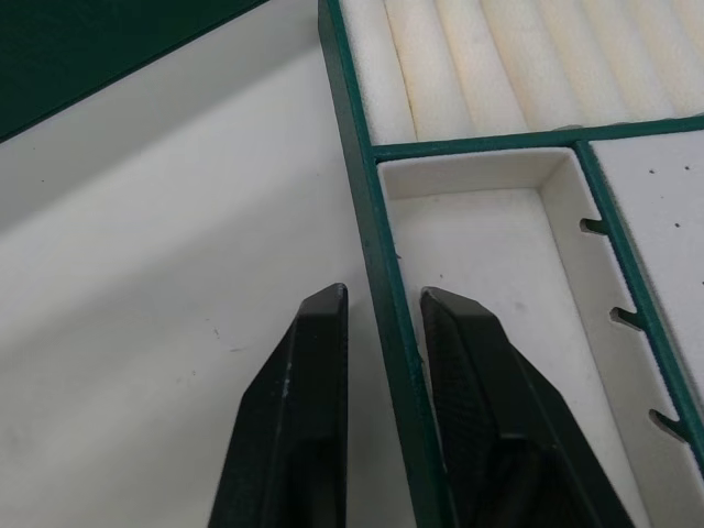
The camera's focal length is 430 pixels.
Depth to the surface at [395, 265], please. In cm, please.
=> 9.4cm
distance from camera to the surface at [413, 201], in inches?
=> 4.5in
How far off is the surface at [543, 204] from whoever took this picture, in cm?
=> 11.7cm
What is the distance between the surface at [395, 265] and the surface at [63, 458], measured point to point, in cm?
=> 8.6cm
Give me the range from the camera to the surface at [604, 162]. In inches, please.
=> 4.2in
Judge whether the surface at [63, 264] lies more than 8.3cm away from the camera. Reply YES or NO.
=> YES
